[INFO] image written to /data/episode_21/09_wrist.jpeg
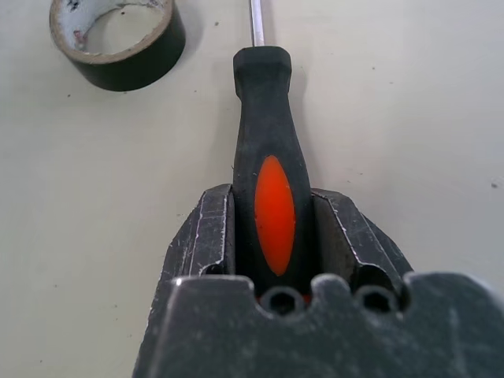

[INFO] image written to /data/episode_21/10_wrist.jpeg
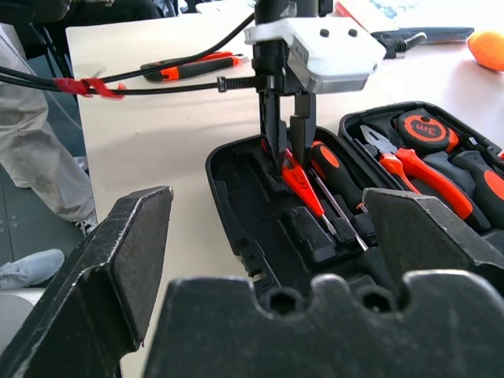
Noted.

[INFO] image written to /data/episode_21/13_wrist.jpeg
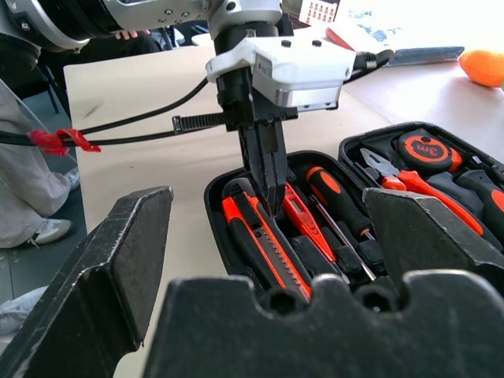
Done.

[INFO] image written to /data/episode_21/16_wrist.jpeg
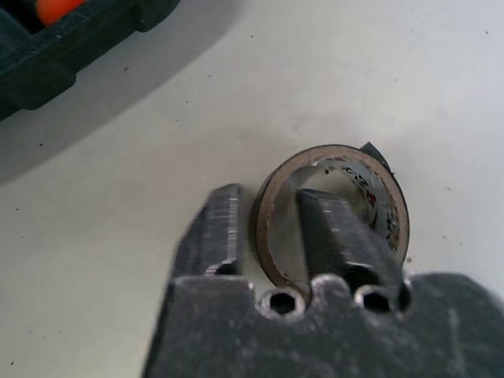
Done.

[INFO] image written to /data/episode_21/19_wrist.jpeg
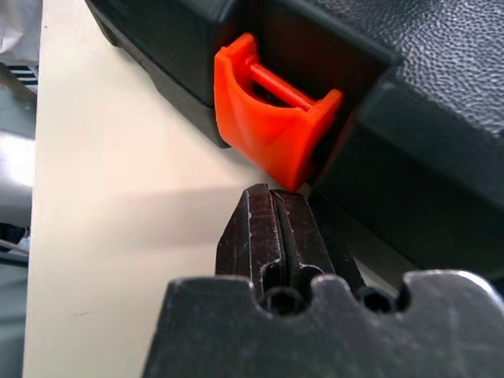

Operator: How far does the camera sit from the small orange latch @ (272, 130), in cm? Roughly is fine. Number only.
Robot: 7
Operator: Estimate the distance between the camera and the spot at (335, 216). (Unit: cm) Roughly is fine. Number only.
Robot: 8
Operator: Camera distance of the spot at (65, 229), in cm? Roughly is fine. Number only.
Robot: 10
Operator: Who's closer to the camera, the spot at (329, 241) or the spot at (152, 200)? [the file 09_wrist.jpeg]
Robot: spot at (329, 241)
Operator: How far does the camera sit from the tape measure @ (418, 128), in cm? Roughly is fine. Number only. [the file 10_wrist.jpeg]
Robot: 32
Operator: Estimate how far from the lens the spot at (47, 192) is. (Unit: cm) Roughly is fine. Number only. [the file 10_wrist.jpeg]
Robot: 95
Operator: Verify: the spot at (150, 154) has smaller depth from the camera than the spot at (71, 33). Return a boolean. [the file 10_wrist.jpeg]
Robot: true
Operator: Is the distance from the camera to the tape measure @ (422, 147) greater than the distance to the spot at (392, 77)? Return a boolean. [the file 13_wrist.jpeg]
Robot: false
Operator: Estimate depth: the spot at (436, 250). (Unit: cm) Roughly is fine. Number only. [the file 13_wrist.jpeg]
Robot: 7
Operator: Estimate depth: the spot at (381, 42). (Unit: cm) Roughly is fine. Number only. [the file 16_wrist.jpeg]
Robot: 12
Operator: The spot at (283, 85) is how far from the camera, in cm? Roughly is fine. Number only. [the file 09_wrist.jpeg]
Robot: 10
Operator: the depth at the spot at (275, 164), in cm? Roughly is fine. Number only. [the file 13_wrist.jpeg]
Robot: 23
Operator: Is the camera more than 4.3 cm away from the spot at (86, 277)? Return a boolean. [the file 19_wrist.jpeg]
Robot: true
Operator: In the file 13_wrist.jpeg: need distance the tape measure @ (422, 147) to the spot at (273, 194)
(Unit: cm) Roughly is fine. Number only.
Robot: 18
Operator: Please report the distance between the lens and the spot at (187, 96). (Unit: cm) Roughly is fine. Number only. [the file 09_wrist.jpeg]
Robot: 12
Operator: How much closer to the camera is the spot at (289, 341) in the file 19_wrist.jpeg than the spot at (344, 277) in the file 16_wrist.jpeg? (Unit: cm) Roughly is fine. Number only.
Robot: 2
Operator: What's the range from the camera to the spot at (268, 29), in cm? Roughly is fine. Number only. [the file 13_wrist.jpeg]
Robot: 21
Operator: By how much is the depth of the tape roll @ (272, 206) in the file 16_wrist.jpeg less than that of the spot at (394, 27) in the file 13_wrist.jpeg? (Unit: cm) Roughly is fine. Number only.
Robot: 45
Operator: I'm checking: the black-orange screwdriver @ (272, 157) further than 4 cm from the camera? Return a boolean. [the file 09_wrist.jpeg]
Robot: true
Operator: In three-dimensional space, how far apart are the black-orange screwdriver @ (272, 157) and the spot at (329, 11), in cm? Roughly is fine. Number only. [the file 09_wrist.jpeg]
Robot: 8
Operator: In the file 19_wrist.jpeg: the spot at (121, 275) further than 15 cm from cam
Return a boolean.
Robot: false
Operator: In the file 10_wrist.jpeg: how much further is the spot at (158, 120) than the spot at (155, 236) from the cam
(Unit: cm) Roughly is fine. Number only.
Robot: 29
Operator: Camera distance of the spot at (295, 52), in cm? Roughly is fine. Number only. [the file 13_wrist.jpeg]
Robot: 15
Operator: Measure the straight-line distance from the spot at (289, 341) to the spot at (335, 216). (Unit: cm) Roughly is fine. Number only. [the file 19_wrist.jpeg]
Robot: 4
